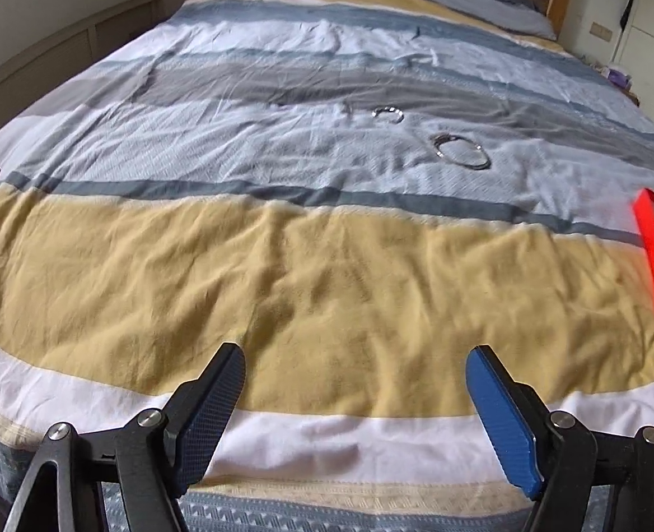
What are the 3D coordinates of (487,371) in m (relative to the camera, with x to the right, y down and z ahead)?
(0.047, 0.031, 0.090)

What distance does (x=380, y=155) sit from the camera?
0.351 m

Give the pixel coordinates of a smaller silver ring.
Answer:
[388, 114]

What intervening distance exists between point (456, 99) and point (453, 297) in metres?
0.392

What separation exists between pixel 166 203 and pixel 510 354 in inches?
12.13

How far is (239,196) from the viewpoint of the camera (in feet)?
0.970

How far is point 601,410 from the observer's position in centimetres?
17.7

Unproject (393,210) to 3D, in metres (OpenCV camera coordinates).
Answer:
(0.058, -0.049, 0.299)

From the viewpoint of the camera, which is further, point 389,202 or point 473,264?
point 389,202

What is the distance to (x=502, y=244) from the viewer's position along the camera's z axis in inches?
10.79

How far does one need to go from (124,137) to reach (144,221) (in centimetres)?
17.6

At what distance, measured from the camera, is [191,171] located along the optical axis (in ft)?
1.047

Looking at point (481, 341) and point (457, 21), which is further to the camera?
point (457, 21)

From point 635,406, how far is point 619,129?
69.6 centimetres

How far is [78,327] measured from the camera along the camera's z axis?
21.4 cm

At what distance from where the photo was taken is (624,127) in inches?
21.80

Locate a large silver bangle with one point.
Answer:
[461, 150]

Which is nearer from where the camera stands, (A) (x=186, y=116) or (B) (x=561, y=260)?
(B) (x=561, y=260)

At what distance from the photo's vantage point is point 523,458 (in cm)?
6.1
